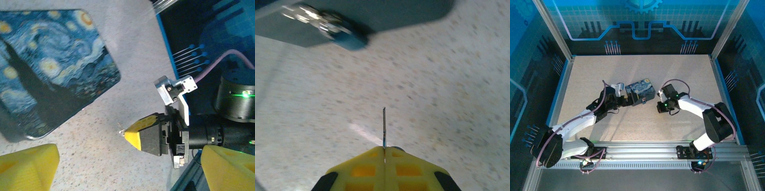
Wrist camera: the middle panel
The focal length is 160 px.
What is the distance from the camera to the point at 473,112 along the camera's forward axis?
0.112 m

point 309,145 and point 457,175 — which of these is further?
point 309,145

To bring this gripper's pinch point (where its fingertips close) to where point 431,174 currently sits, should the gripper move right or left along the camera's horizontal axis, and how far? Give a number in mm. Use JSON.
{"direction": "right", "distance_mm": 18}

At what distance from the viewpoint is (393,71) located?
0.452 ft

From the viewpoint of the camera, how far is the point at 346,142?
0.166 m

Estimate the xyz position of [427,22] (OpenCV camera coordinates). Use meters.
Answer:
(0.035, -0.059, 0.122)

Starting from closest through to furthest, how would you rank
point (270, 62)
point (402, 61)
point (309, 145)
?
point (402, 61) < point (309, 145) < point (270, 62)

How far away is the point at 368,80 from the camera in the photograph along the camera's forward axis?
0.149 metres

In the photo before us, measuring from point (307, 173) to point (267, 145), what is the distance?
0.091m

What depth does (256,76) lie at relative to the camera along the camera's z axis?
0.238 m

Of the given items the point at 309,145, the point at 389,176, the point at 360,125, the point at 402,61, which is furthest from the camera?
the point at 309,145

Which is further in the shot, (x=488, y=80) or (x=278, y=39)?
(x=278, y=39)

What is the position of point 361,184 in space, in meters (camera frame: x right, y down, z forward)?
(-0.008, 0.033, 0.059)

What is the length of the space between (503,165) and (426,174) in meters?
0.081

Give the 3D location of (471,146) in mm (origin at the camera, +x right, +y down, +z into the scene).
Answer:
(65, 37, 114)

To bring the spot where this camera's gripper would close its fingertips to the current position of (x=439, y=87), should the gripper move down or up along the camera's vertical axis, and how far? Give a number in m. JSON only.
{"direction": "up", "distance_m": 0.042}

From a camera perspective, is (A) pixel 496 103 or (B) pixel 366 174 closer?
(B) pixel 366 174

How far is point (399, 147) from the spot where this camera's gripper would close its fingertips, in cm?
4.9

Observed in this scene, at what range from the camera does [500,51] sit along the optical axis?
0.103 m

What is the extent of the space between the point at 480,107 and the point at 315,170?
19.0cm

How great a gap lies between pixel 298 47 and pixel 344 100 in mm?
96

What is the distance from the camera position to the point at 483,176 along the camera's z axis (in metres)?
0.111

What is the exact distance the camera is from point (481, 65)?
10.9cm

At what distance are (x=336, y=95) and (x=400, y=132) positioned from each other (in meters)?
0.080

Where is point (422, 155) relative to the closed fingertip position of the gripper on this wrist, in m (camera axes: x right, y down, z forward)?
(0.032, 0.014, 0.037)

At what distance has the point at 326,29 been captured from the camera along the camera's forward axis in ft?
0.386

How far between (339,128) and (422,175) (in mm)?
124
